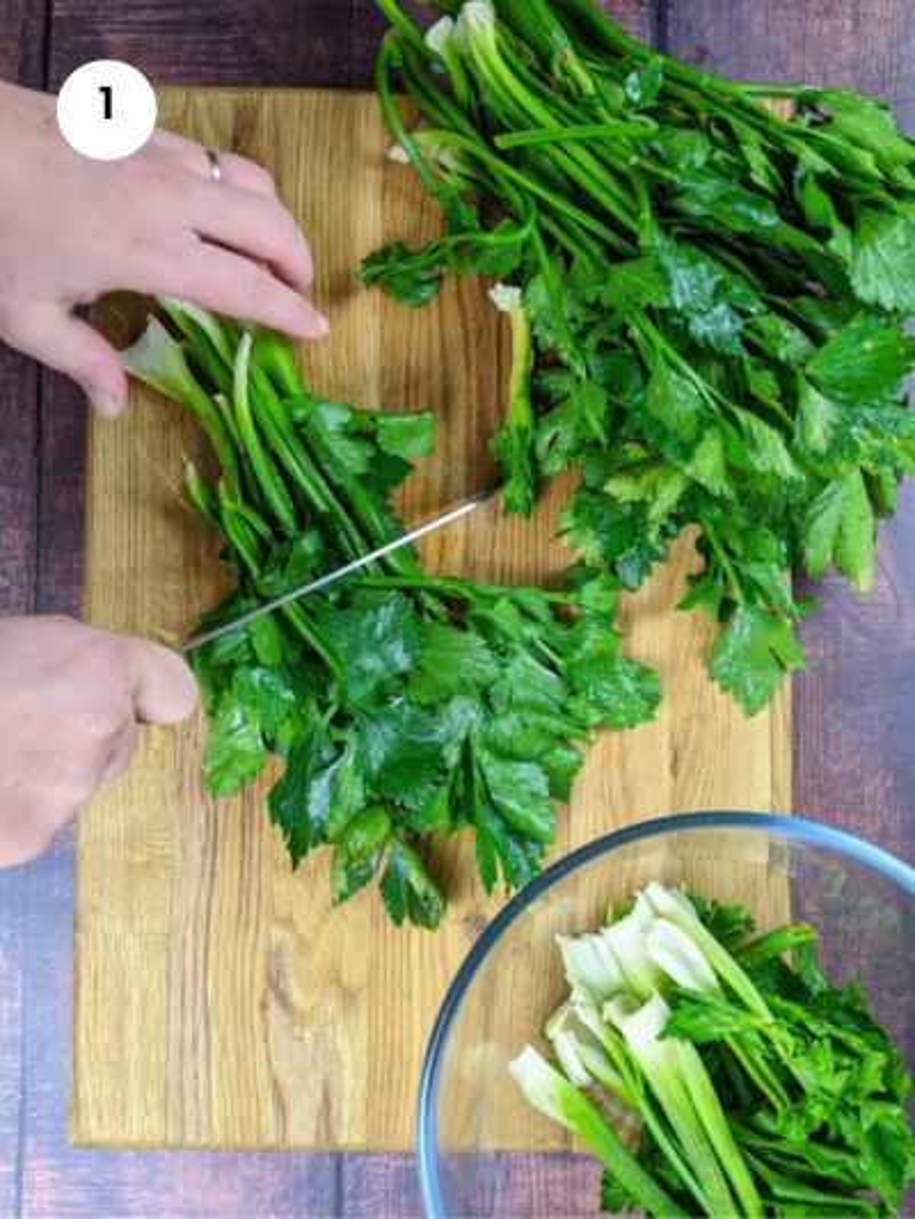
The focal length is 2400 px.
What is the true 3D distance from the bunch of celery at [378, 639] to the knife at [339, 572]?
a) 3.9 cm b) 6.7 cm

a

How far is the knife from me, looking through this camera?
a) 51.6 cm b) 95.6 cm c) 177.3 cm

b

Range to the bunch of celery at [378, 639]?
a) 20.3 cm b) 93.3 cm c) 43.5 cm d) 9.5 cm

b

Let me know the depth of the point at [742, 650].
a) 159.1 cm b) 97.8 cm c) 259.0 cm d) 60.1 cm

b

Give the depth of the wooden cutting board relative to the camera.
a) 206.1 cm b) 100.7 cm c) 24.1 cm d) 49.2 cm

b

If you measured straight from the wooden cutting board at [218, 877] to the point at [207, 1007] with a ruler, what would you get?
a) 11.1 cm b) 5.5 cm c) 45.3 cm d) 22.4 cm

b

